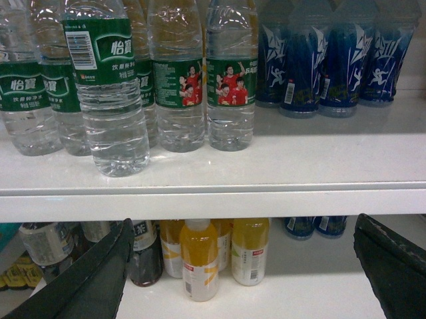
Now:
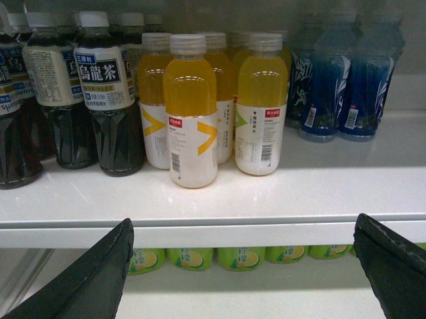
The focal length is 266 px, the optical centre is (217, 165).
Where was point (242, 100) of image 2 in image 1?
[236, 242]
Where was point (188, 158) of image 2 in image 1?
[197, 287]
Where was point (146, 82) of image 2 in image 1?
[166, 228]
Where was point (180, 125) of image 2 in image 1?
[192, 270]
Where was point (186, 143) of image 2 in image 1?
[196, 279]
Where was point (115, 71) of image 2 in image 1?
[145, 228]
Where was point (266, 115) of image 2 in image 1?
[253, 254]
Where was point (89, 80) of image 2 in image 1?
hidden
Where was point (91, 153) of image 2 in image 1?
hidden
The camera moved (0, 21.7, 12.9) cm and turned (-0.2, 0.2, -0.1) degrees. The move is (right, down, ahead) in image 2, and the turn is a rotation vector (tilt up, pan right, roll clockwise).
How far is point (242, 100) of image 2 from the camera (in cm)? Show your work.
In image 1: (236, 242)
Lens distortion: small
With the camera's turn undone = (236, 242) rotated by (0.2, -0.2, 0.1) degrees = (235, 241)
Disparity in y = 241 - 100 = 141 px
Pixels from centre = 241 - 165 = 76 px
Depth = (focal length * move down - pixels from centre * move ahead) / disparity = (266 * 21.7 - 76 * 12.9) / 141 = (5772.2 - 980.4) / 141 = 4791.8 / 141 = 34.0 cm
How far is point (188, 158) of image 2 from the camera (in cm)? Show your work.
In image 1: (197, 287)
Lens distortion: small
With the camera's turn undone = (197, 287) rotated by (0.2, -0.2, 0.1) degrees = (196, 286)
Disparity in y = 286 - 158 = 128 px
Pixels from centre = 286 - 165 = 121 px
Depth = (focal length * move down - pixels from centre * move ahead) / disparity = (266 * 21.7 - 121 * 12.9) / 128 = (5772.2 - 1560.9) / 128 = 4211.3 / 128 = 32.9 cm
